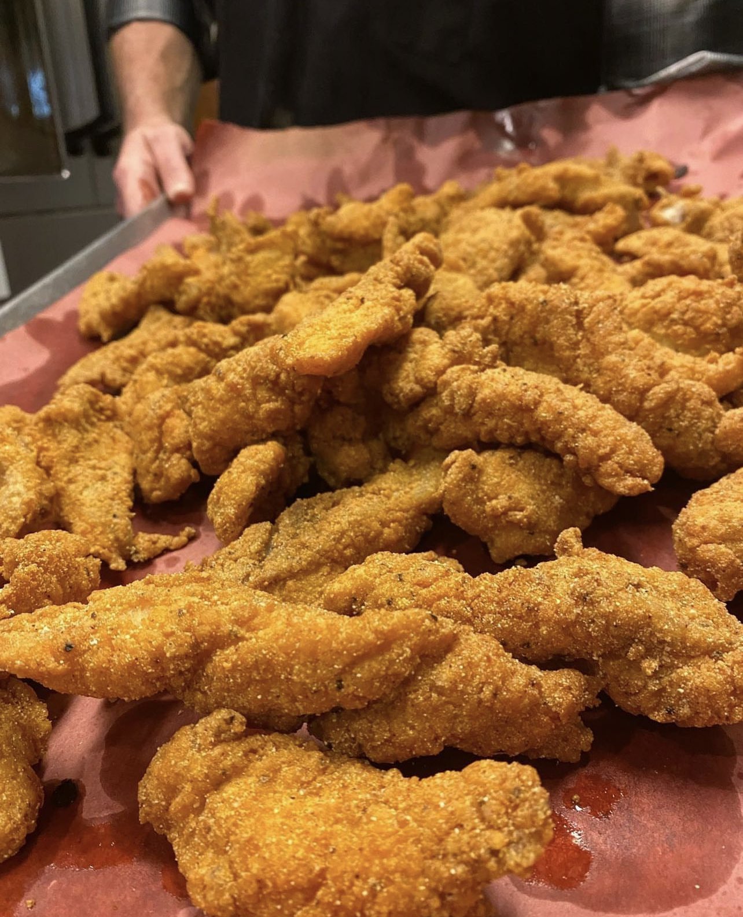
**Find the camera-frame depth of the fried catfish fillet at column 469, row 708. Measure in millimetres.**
324

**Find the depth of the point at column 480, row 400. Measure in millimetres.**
374

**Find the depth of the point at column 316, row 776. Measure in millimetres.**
319

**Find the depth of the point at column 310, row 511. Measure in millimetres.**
375

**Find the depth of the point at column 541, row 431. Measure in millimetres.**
372

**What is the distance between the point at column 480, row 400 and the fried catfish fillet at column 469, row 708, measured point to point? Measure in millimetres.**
106

